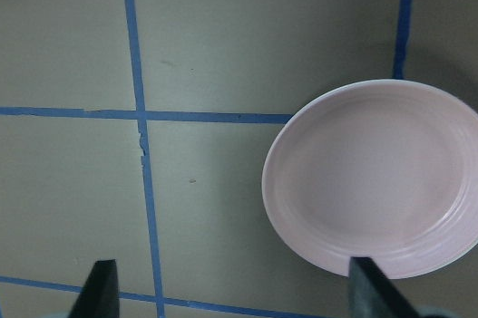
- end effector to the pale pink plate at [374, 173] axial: 23.4 cm
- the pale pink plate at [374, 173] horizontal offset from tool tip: 15.0 cm right
